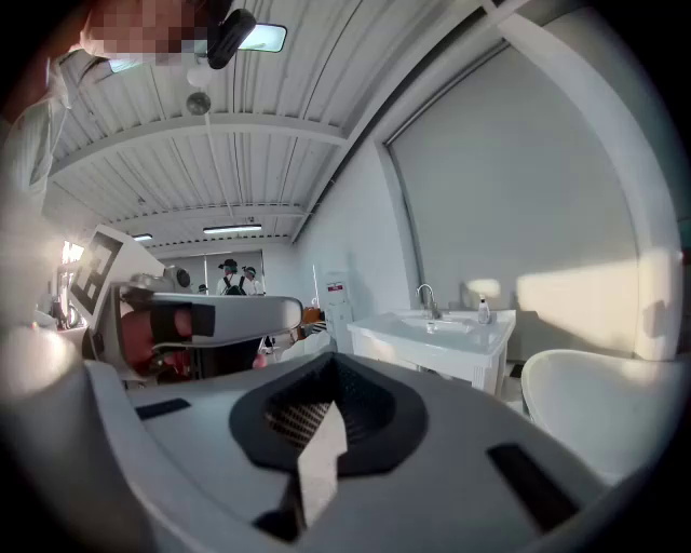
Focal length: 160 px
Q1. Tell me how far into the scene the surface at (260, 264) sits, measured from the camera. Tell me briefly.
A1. Approximately 3.94 m.

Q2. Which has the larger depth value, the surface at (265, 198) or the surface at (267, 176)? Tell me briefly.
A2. I'd go with the surface at (265, 198).

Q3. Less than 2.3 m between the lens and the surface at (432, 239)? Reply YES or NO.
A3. YES.

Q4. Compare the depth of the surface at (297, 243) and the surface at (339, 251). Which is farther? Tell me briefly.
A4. the surface at (297, 243)

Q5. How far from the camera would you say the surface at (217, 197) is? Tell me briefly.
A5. Looks like 2.17 m.

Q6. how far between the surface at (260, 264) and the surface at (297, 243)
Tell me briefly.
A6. Looks like 1.11 m.

